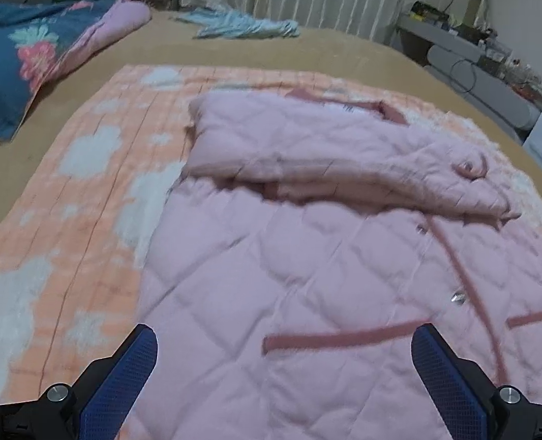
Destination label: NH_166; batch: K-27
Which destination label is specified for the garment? NH_166
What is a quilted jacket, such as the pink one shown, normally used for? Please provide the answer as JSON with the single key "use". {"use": "keeping the wearer warm"}
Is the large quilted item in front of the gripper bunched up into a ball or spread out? The quilted item is spread out, with its upper part folded over.
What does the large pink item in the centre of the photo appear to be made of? Quilted, padded fabric
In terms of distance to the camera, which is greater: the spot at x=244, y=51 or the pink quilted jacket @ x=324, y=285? the spot at x=244, y=51
